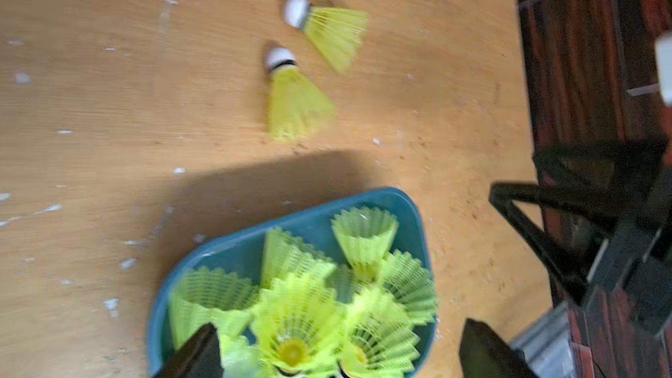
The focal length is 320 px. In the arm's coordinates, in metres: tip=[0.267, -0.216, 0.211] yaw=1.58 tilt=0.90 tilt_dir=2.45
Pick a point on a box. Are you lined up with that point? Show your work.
Box: pixel (172, 287)
Going straight down, the gripper lands at: (168, 261)
Gap right in the picture ≈ -0.010 m
Gap up in the picture ≈ -0.007 m
Picture right, in the arm's axes = (cos(yaw), sin(yaw)) = (cos(1.58), sin(1.58)) = (-0.009, 1.000)
Picture up, in the arm's axes = (-sin(yaw), cos(yaw)) = (-1.000, -0.009)
Move = gap right × picture right + gap up × picture up = -0.010 × (-0.009, 1.000) + (-0.007) × (-1.000, -0.009) = (0.007, -0.010) m
Target = tip + move = (0.267, -0.216) + (0.007, -0.010) = (0.274, -0.226) m
Distance to move = √(0.007² + (-0.010)²) = 0.012 m
Lined up (within 0.02 m)? 0.012 < 0.02, so yes
